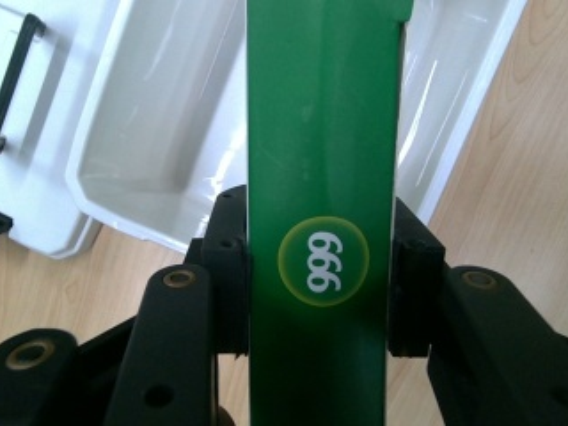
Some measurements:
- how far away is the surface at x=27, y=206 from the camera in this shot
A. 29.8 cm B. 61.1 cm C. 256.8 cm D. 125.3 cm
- A
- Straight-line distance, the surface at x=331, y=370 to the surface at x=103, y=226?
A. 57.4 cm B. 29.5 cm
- B
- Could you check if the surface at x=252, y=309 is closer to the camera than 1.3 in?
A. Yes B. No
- B
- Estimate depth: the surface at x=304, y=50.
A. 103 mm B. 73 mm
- B
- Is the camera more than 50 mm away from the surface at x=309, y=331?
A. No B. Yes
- B
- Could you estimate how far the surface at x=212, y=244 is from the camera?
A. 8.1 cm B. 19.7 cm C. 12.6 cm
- A
